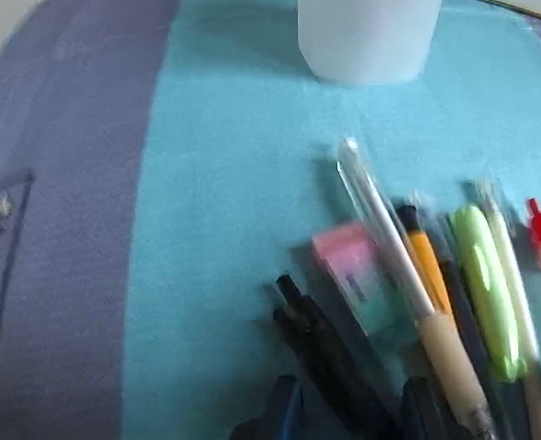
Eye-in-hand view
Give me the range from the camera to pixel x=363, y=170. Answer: 0.155 meters
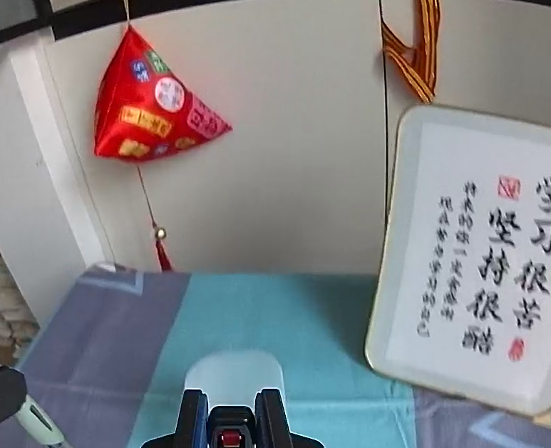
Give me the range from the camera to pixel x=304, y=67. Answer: 0.587 meters
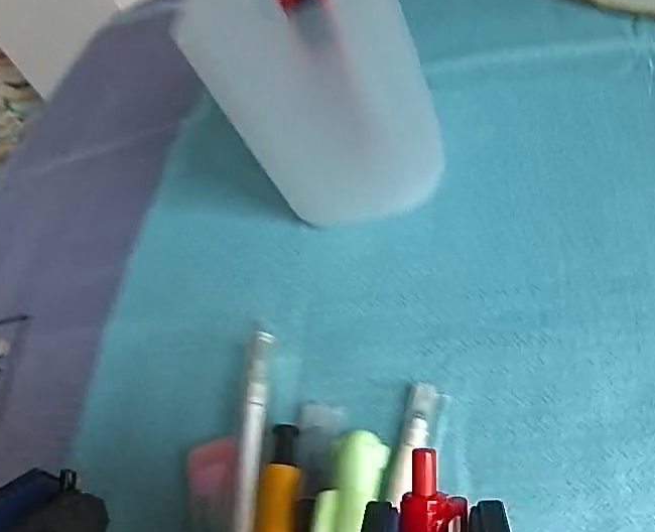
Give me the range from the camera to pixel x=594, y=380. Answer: 0.168 meters
